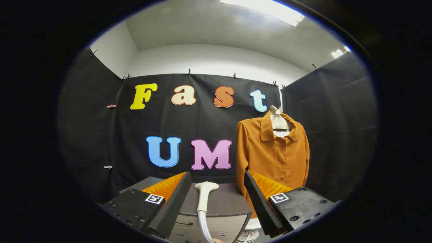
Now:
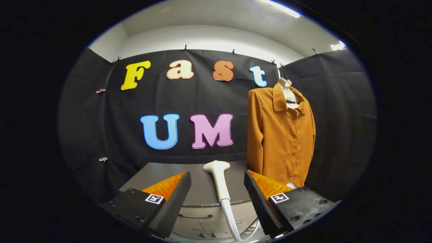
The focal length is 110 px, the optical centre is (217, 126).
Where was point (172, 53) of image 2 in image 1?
[177, 77]
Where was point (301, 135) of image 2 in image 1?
[292, 161]
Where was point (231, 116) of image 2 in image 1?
[229, 142]
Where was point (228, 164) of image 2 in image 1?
[217, 186]
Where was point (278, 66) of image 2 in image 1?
[279, 87]
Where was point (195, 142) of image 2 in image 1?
[195, 164]
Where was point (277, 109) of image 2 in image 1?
[264, 139]
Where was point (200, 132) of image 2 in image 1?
[199, 155]
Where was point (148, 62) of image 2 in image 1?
[155, 85]
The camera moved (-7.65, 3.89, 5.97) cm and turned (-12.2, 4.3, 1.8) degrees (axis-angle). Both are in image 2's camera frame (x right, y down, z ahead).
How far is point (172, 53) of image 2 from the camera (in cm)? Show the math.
In image 1: (177, 77)
Lens distortion: too large to triangulate
Estimated depth: about 74.4 cm
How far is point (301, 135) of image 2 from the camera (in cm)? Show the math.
In image 1: (292, 161)
Lens distortion: too large to triangulate
Estimated depth: about 41.1 cm
